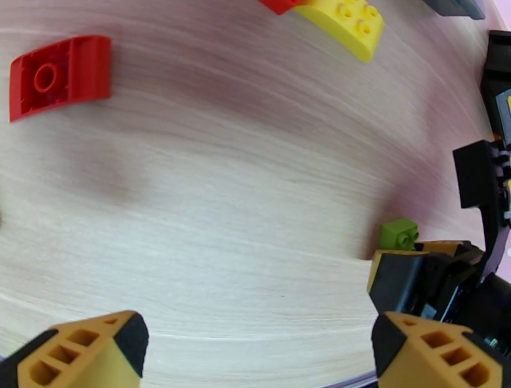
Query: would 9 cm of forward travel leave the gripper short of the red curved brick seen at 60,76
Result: no
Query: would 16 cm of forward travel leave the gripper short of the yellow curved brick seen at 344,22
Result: no
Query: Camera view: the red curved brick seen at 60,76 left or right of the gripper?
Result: left
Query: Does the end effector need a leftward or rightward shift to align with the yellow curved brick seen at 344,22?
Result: right
